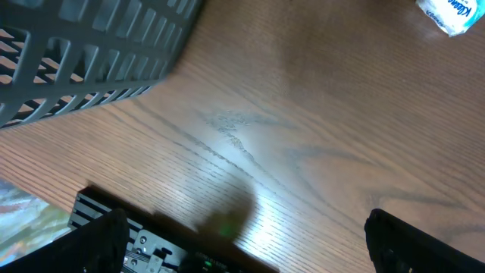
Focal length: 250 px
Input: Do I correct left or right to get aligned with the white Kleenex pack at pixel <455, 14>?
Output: Right
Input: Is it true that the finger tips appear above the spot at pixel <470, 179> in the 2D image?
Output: No
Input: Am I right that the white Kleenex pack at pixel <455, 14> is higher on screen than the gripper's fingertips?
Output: Yes
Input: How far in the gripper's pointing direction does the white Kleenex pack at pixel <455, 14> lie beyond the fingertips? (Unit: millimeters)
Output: About 189 millimeters
